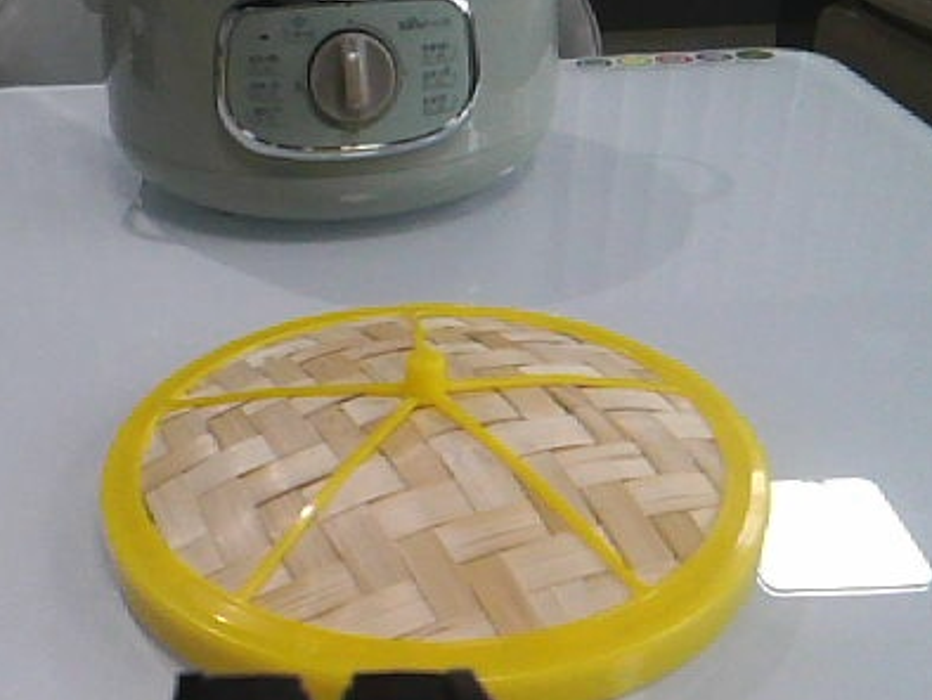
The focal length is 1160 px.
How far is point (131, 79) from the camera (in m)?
0.586
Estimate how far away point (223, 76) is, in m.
0.541
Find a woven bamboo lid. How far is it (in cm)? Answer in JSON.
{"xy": [514, 497], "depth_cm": 34.9}
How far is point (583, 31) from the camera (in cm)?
86.0
